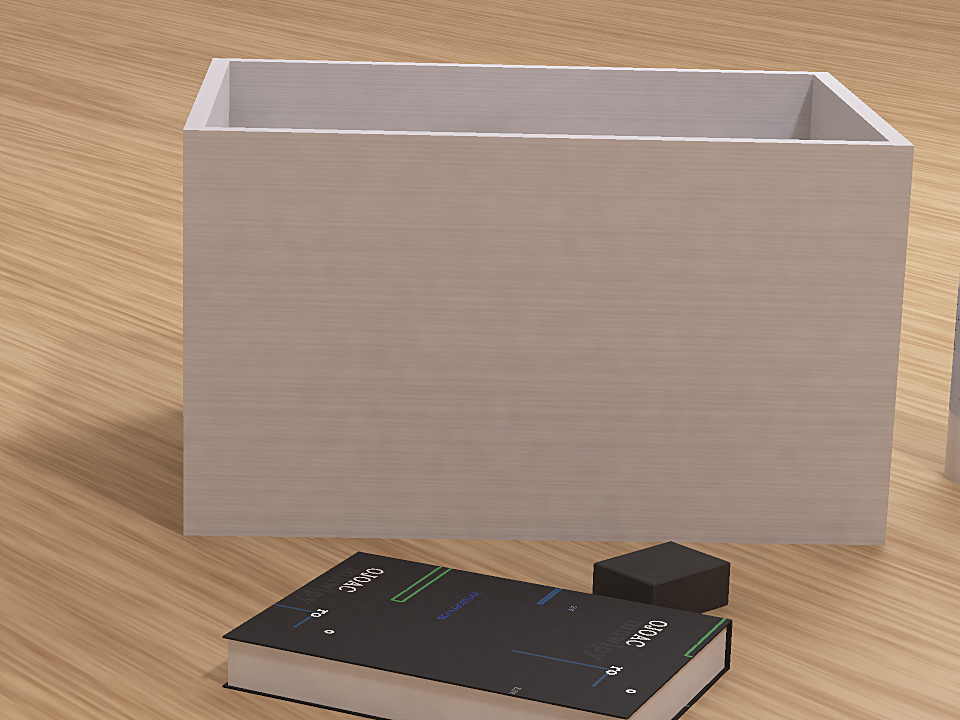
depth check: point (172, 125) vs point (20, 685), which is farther point (172, 125)
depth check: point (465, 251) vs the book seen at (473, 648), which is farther point (465, 251)
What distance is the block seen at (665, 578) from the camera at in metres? 1.26 m
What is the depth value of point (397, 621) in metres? 1.18 m
